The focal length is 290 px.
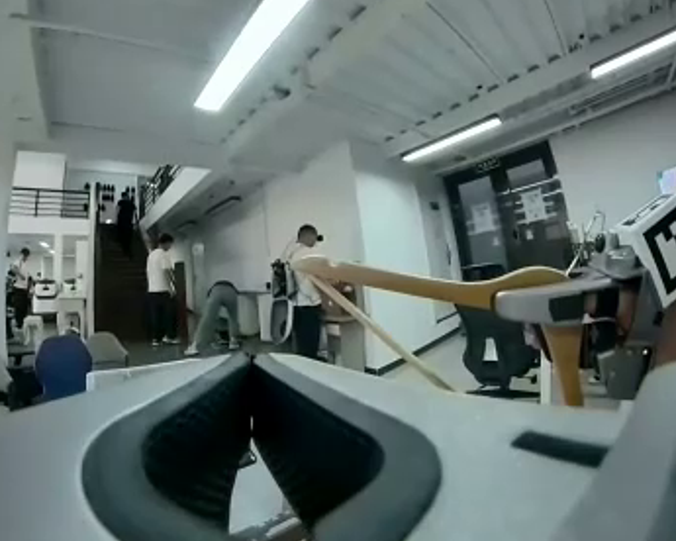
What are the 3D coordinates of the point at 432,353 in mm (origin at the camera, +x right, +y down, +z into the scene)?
(1246, 1094, 4054)

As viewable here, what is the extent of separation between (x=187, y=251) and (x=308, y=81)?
165.87 inches

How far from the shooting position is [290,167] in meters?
3.839

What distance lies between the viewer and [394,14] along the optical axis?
4.655 ft

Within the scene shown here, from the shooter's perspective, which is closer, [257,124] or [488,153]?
[257,124]

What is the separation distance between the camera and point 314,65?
190.1 cm

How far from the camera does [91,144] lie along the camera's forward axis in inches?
80.24

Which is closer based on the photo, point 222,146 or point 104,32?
point 104,32

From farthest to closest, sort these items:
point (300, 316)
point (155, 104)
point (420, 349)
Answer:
point (420, 349), point (300, 316), point (155, 104)

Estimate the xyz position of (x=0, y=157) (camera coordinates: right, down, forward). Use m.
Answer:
(-2.933, -0.895, 1.380)

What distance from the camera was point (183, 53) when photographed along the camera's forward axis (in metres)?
1.397

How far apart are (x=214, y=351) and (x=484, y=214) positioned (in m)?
4.633

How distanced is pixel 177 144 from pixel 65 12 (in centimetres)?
194.1

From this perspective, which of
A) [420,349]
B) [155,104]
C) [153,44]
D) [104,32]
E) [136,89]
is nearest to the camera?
[104,32]

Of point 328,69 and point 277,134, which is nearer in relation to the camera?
point 328,69

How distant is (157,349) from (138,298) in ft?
4.507

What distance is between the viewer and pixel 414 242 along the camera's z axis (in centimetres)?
419.1

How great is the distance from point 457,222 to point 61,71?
5769mm

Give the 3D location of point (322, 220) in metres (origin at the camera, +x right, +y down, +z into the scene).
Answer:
(-0.185, -0.628, 3.761)

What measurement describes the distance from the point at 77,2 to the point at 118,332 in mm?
4613

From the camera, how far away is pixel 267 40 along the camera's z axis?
1202mm

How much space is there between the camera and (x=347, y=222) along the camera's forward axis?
11.534 feet

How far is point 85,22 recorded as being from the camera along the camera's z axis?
3.034ft
